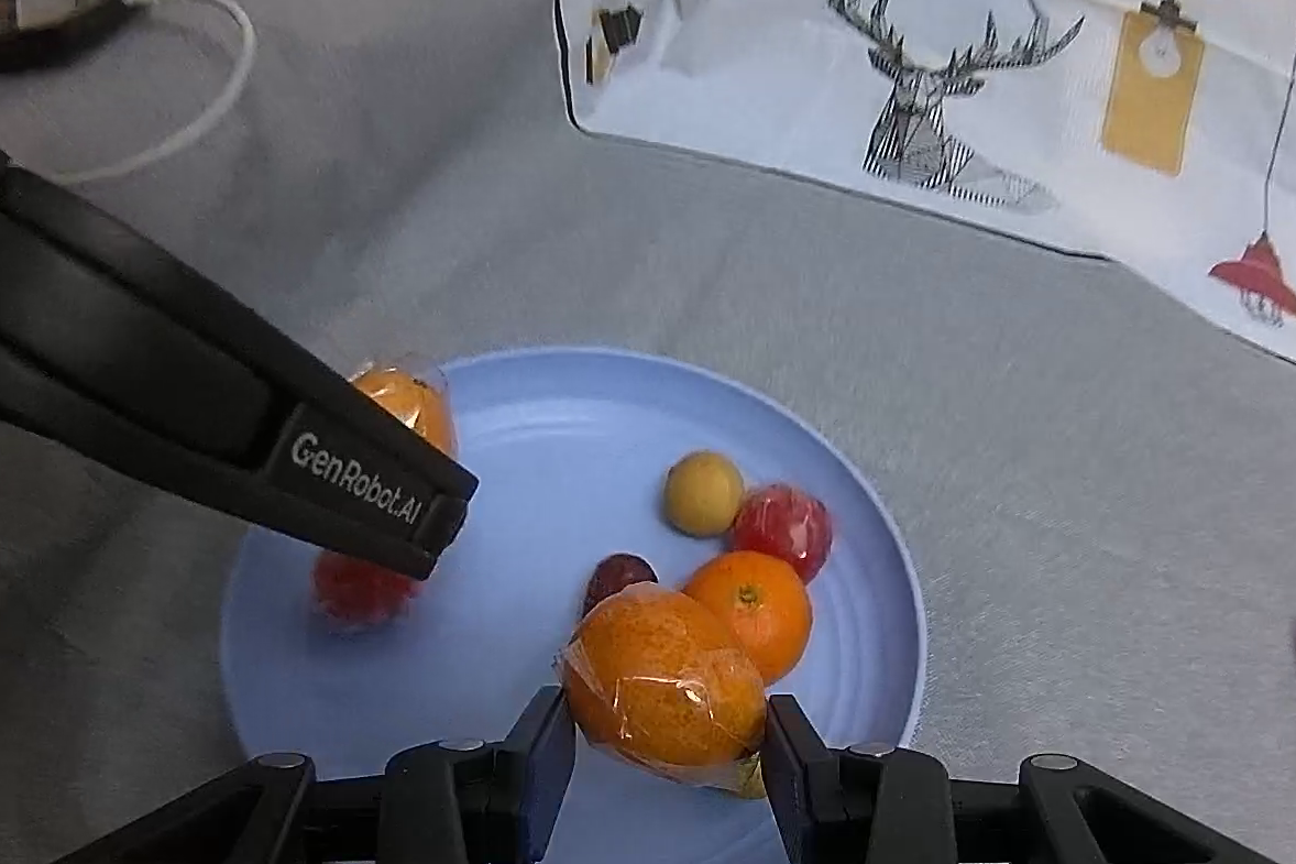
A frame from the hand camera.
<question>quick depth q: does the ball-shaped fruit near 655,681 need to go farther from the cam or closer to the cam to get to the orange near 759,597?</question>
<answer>farther</answer>
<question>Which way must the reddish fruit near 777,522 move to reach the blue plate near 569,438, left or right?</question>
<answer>left</answer>
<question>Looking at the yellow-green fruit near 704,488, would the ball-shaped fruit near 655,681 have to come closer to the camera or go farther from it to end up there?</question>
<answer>farther</answer>
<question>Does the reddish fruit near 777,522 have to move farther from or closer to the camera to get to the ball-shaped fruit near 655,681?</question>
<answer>closer</answer>
